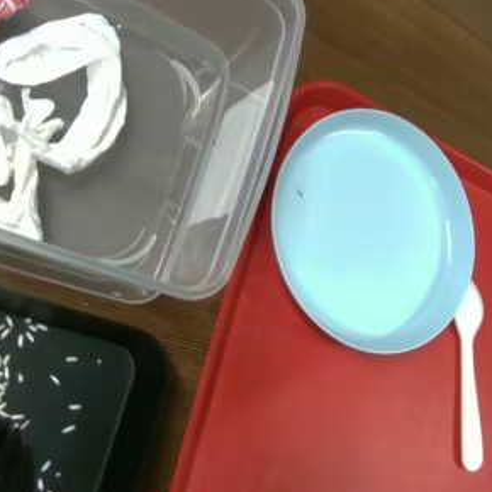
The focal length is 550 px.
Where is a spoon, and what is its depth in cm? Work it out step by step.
Position in the image: (470, 311)
Opposite edges: (469, 287), (469, 470)
Apparent span = 470 - 287 = 183 px
Real span ≈ 14.8 cm
Distance from the camera = focal length * real span / apparent span = 550 * 14.8 / 183 = 44.5 cm
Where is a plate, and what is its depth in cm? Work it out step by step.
Position in the image: (372, 216)
Opposite edges: (374, 111), (374, 352)
Apparent span = 352 - 111 = 241 px
Real span ≈ 18.6 cm
Distance from the camera = focal length * real span / apparent span = 550 * 18.6 / 241 = 42.4 cm
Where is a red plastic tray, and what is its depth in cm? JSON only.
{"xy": [319, 472], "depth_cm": 38.1}
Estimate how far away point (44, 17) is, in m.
0.330
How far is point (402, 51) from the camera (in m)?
0.473
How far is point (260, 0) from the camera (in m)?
0.305
